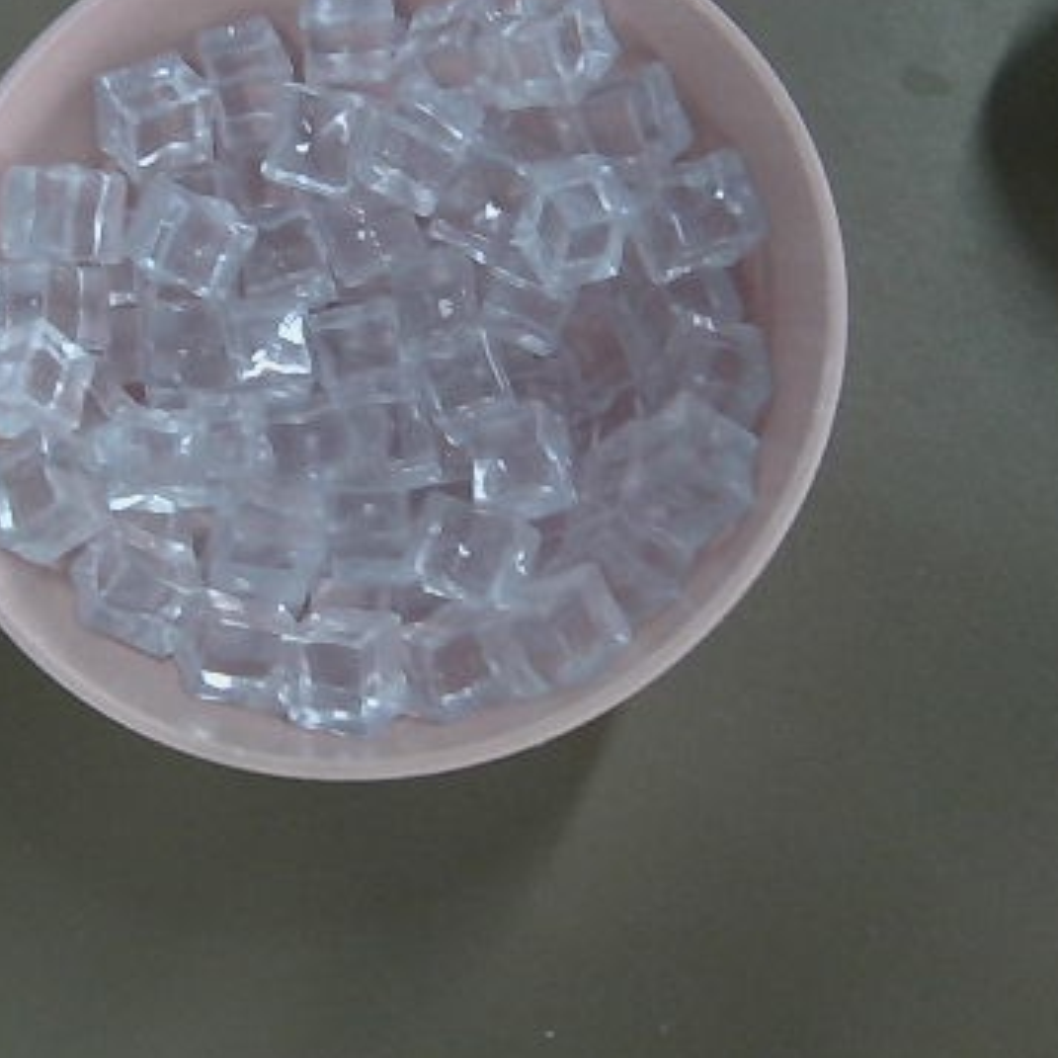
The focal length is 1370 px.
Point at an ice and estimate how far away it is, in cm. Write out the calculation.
Pixel: (155, 108)
Endpoints: (95, 129), (214, 101)
Apparent span = sqrt((214 - 95)**2 + (129 - 101)**2) = 122 px
True span ~ 3.0 cm
Distance from the camera = focal length * true span / apparent span = 1370 * 3.0 / 122 = 33.7 cm
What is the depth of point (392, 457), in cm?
33.1
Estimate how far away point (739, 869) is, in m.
0.336
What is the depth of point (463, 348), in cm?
33.1
